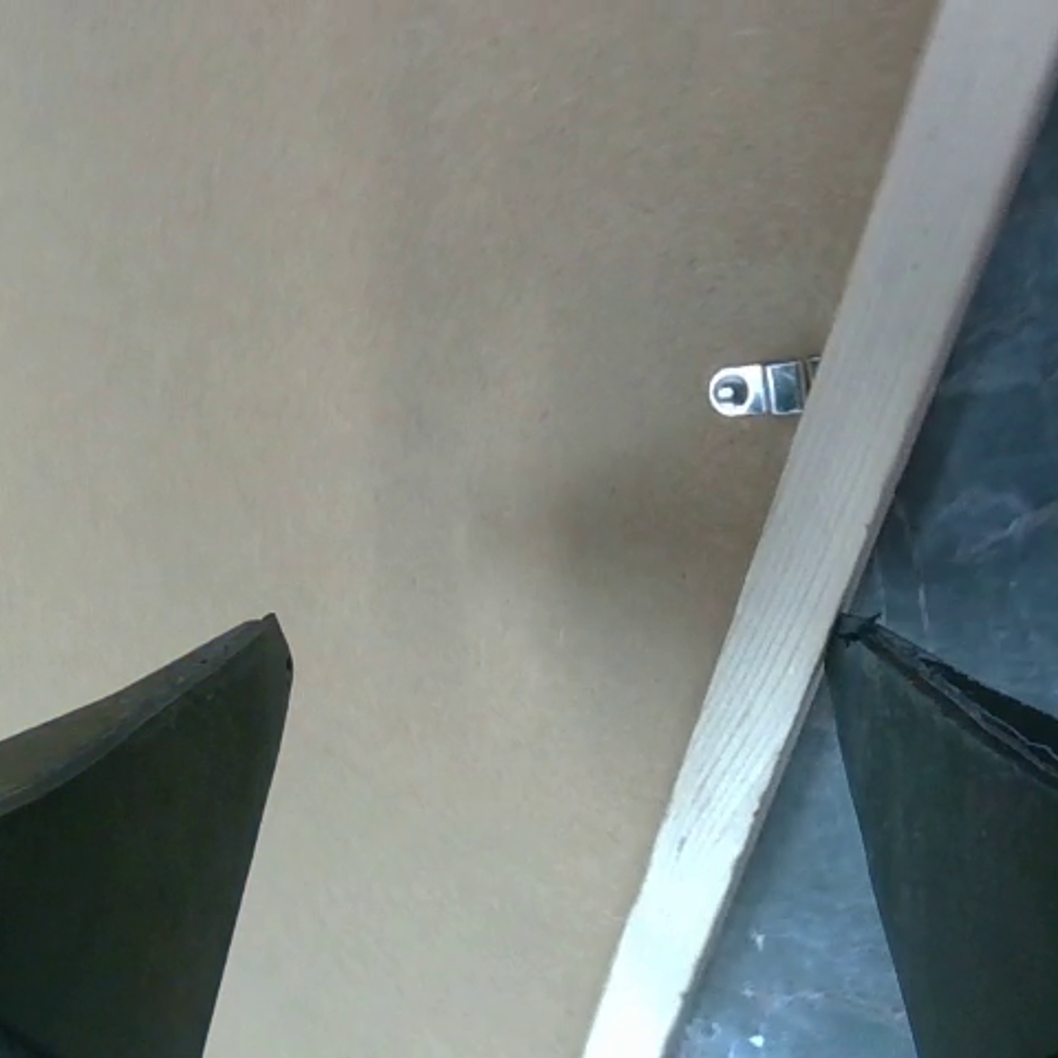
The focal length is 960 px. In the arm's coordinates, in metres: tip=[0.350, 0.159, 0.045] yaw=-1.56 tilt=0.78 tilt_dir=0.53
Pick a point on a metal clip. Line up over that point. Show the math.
Metal clip: at (759, 386)
Going straight down, the gripper lands at: (635, 584)
Error right in the picture ~ 0.022 m
Error up in the picture ~ 0.038 m
Picture right, in the arm's axes = (cos(yaw), sin(yaw)) = (cos(-1.56), sin(-1.56)) = (0.011, -1.000)
Picture up, in the arm's axes = (-sin(yaw), cos(yaw)) = (1.000, 0.011)
Move = error right * picture right + error up * picture up = 0.022 * (0.011, -1.000) + 0.038 * (1.000, 0.011) = (0.038, -0.022) m
Goal = tip + move = (0.350, 0.159) + (0.038, -0.022) = (0.388, 0.137) m
Distance to move = sqrt(0.038**2 + (-0.022)**2) = 0.044 m
Lined up before the move (within 0.02 m)? 0.044 >= 0.02, so no
